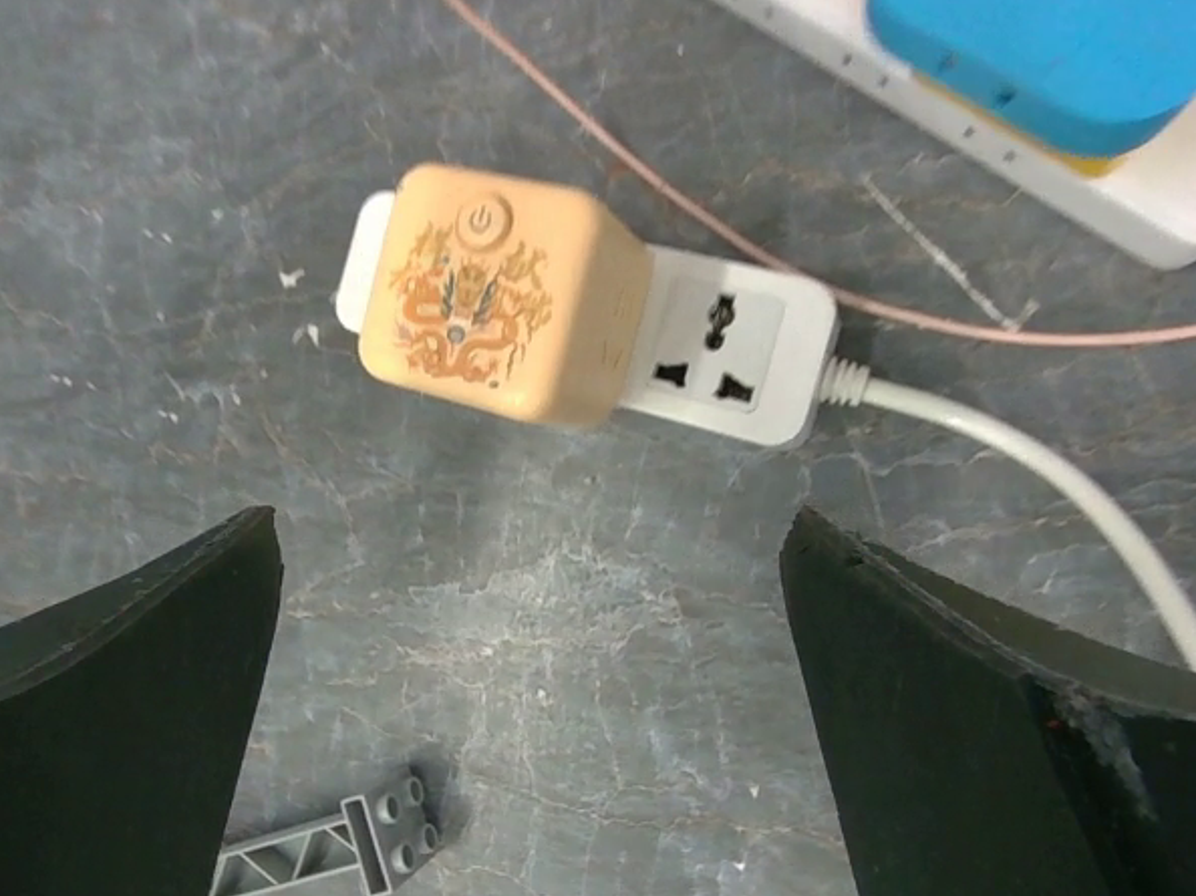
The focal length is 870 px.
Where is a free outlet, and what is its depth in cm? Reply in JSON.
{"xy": [717, 353], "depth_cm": 25.2}
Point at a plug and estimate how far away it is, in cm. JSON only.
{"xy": [496, 325], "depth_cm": 20.8}
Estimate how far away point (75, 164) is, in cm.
38.1
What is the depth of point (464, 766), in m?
0.300
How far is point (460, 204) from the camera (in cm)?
21.3
